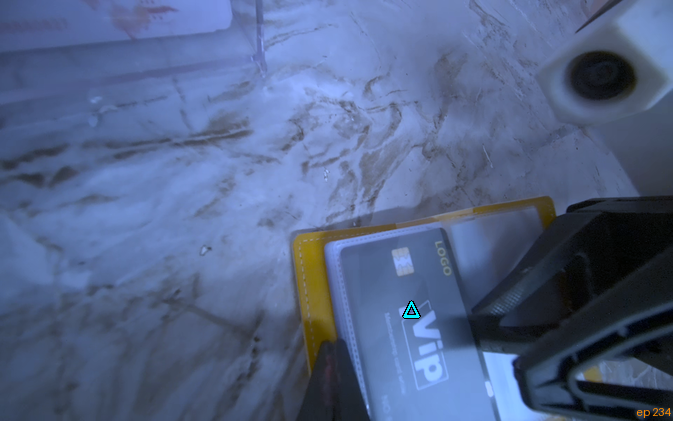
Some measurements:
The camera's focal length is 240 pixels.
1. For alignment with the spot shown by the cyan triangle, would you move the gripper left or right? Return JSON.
{"answer": "right"}
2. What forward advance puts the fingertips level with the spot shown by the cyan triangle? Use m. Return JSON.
{"answer_m": 0.012}
